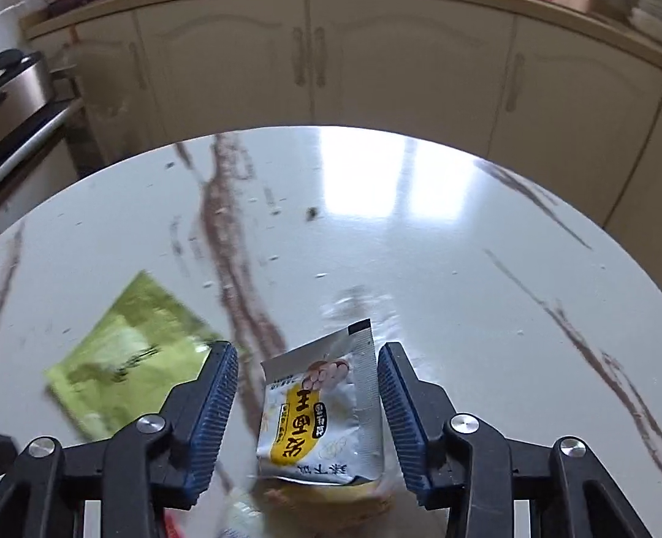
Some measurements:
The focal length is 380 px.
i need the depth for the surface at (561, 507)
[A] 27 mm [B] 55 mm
B
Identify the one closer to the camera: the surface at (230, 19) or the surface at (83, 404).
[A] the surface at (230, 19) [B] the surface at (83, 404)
B
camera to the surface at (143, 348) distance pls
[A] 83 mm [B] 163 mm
B
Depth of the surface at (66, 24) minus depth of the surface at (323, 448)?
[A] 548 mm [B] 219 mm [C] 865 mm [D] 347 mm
A
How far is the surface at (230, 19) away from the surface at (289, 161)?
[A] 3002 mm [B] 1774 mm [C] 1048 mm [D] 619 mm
D
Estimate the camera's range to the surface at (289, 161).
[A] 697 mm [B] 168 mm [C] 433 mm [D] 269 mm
D
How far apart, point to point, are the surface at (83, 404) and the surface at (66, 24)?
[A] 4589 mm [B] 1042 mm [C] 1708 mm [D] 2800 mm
B
